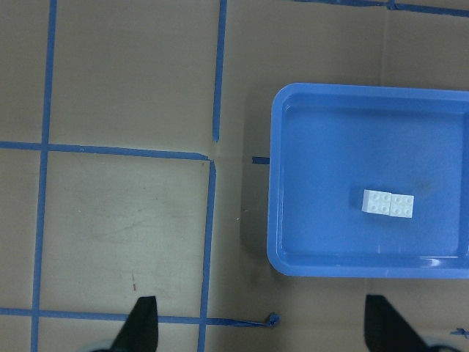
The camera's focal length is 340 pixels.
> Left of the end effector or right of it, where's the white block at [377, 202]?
right
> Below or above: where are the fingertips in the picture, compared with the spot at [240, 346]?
Above.
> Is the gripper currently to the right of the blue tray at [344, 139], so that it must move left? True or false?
False.
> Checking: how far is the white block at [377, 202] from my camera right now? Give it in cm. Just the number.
48.8
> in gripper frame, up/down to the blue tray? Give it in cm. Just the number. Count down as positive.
-7.4
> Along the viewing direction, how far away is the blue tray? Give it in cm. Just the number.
50.5
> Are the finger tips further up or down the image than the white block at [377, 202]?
Down.
